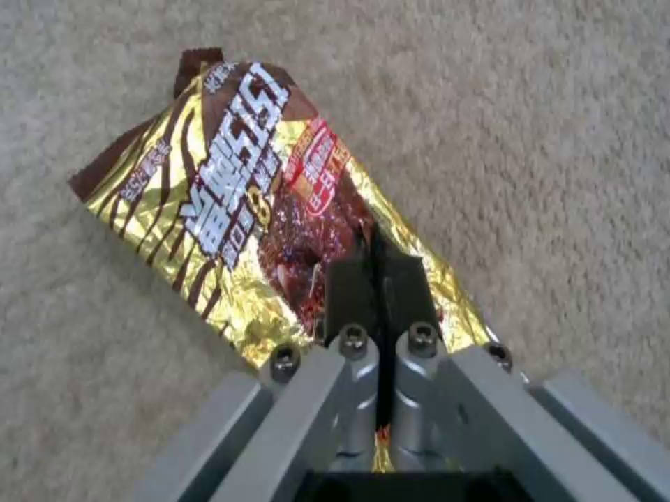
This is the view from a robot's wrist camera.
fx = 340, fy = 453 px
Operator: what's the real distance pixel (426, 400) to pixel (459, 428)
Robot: 1.2 cm.
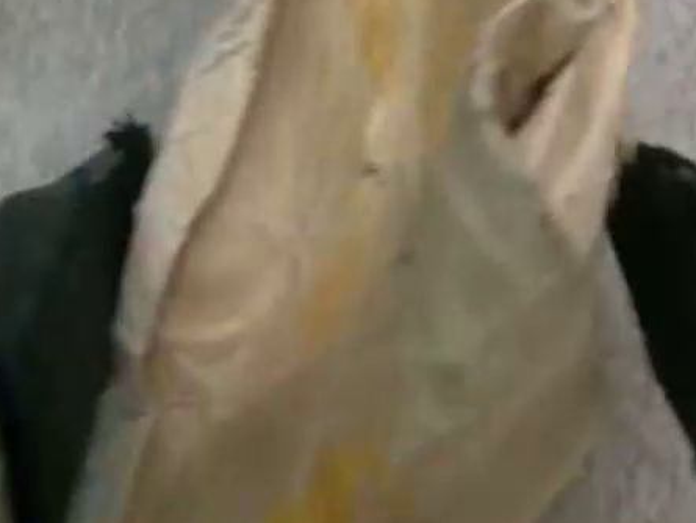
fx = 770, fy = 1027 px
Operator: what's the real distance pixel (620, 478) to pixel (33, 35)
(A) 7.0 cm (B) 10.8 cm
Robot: (B) 10.8 cm
